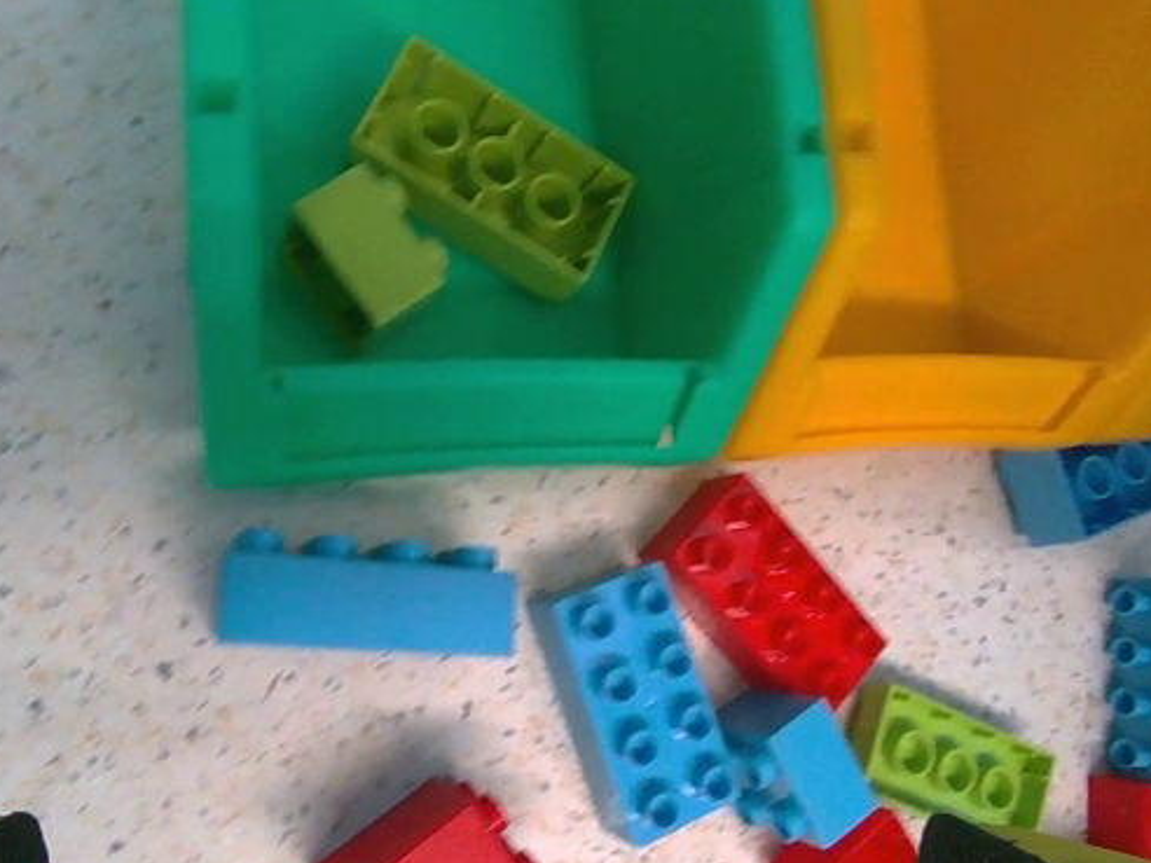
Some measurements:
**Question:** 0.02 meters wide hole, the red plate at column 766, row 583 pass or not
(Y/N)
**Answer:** N

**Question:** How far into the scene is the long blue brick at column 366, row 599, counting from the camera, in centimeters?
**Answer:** The long blue brick at column 366, row 599 sits about 19.1 centimeters away.

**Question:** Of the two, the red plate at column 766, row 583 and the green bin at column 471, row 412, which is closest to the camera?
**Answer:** The closer one is the green bin.

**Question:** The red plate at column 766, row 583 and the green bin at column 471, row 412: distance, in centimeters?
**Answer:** Straight line: 9.5 centimeters.

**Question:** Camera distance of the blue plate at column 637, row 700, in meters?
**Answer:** 0.219 meters, roughly.

